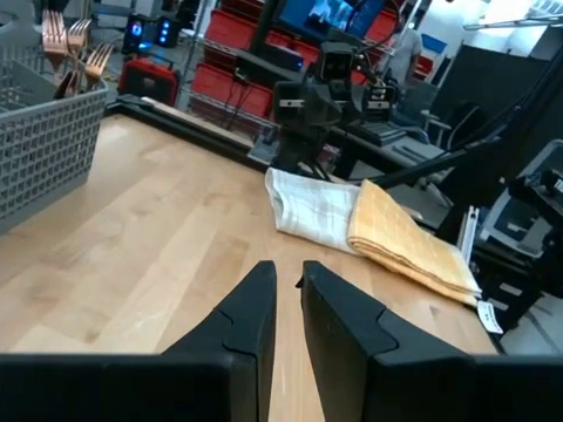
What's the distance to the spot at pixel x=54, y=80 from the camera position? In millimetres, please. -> The camera is 434mm from the spot at pixel x=54, y=80.
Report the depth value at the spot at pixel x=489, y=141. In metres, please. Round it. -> Its depth is about 0.74m.
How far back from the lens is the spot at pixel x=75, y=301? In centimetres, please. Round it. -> It's 33cm away.
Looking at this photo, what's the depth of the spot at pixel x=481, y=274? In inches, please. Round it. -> Depth: 33in.
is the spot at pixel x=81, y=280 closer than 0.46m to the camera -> Yes.
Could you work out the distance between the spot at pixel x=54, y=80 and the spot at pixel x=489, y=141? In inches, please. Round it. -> 29in or so.
